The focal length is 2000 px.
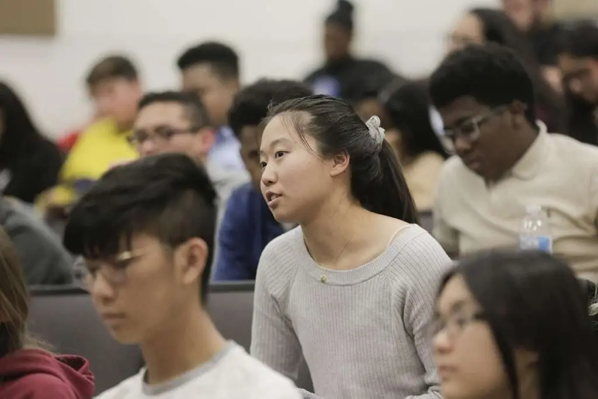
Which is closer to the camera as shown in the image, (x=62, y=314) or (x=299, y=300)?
(x=299, y=300)

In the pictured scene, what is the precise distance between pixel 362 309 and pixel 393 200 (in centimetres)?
44

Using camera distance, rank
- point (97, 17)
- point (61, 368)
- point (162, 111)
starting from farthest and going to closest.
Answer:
point (97, 17) > point (162, 111) > point (61, 368)

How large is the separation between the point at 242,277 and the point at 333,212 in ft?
6.94

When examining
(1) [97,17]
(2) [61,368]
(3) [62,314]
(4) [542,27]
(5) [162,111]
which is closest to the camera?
(2) [61,368]

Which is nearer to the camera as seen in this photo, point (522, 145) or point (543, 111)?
point (522, 145)

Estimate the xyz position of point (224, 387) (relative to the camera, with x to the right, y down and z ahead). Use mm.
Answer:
(-110, 276, 2941)

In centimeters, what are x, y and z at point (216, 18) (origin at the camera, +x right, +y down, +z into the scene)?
(-54, -118, 1302)

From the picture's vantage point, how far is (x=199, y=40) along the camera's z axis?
1288 centimetres

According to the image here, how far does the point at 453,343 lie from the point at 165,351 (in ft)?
1.50

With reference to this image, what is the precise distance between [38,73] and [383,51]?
98.0 inches

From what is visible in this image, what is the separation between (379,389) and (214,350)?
1.11 metres

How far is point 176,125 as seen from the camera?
6973 millimetres

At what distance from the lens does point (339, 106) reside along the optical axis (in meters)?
4.25

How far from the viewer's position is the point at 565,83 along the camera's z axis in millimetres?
7734

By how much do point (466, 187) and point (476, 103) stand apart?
526 millimetres

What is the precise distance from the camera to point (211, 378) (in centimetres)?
297

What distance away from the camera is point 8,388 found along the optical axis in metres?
3.70

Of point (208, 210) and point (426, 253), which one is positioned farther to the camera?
point (426, 253)

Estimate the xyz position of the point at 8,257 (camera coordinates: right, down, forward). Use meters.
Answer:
(-0.57, 0.11, 3.89)

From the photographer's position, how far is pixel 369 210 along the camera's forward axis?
14.4 feet

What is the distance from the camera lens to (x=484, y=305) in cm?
290

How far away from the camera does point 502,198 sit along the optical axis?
19.0 feet
